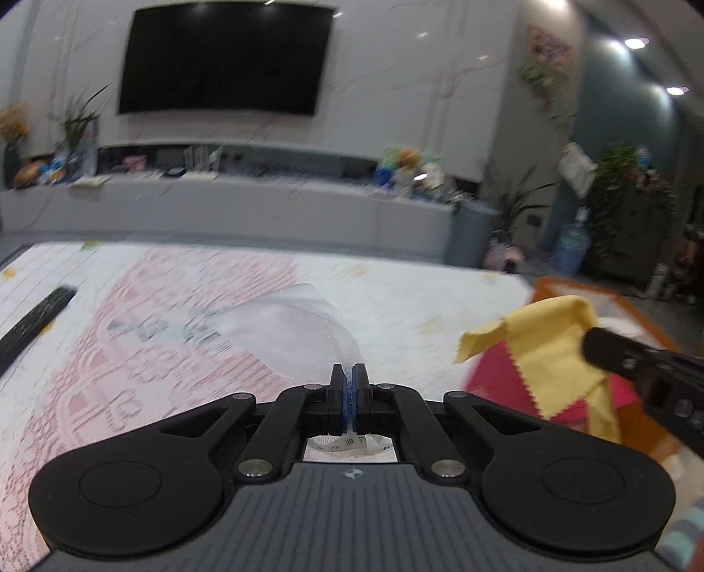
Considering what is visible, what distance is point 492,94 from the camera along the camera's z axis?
170.5 cm

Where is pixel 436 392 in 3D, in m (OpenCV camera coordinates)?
(0.093, 0.109, 0.354)

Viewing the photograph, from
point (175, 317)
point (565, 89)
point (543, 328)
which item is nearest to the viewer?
point (543, 328)

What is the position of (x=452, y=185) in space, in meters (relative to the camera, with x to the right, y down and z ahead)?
(0.621, -0.700, 1.948)

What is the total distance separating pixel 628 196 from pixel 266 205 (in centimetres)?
275.0

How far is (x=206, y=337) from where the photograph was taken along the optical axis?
0.36 m

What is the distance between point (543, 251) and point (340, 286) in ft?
8.06

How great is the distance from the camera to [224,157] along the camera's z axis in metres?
1.67

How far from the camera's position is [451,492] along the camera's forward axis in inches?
2.12

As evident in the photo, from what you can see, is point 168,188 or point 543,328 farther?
point 168,188

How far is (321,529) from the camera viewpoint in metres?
0.05

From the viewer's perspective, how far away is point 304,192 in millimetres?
1620

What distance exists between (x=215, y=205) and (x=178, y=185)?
23.6 cm

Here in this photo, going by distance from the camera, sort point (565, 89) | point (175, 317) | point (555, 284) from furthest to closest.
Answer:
point (565, 89), point (555, 284), point (175, 317)

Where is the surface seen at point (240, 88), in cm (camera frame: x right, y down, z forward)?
(-60.1, -109.3, 140.9)

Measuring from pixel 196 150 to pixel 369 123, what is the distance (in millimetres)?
1012

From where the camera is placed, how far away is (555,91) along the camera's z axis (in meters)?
1.72

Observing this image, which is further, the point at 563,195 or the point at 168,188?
the point at 563,195

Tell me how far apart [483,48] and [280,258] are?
202.5cm

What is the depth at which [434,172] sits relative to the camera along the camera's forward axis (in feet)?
6.12

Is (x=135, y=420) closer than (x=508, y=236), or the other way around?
(x=135, y=420)

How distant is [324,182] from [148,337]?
1587 millimetres

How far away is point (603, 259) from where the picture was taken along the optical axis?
2153mm
